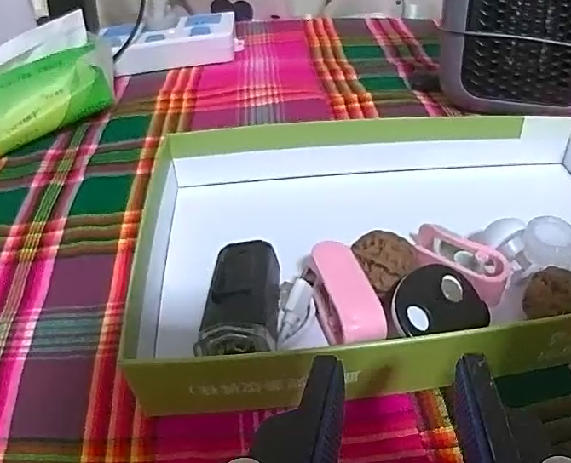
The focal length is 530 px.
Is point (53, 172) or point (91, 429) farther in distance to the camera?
point (53, 172)

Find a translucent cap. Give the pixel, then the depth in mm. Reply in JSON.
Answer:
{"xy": [548, 242], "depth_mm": 217}

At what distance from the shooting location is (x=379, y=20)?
1.718 feet

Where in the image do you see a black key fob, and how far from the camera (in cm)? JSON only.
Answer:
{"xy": [439, 305], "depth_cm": 19.4}

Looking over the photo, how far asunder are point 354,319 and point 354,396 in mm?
28

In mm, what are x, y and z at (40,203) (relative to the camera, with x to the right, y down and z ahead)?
(-151, -17, 295)

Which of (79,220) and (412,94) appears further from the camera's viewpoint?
(412,94)

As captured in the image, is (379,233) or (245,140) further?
(245,140)

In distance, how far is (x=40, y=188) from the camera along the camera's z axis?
307 mm

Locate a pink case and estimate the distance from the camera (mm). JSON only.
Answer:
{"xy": [348, 293], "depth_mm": 197}

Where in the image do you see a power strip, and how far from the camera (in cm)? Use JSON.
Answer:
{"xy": [177, 42], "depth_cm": 42.6}

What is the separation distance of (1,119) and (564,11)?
15.50 inches

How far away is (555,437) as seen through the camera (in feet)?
0.538

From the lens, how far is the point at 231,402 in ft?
0.592

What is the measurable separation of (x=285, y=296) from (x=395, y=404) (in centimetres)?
6.2

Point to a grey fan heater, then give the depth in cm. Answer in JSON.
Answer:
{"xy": [527, 25], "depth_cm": 30.0}

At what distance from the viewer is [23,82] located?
13.53 inches

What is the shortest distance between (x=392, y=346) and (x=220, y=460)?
7.3 centimetres

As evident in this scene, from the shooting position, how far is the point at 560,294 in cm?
18.8

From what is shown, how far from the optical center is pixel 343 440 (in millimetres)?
174

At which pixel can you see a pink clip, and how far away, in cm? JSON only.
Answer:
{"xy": [463, 254], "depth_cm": 22.2}

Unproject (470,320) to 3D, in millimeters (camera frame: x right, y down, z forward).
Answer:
(72, 35, 194)

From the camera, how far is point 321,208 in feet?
0.894
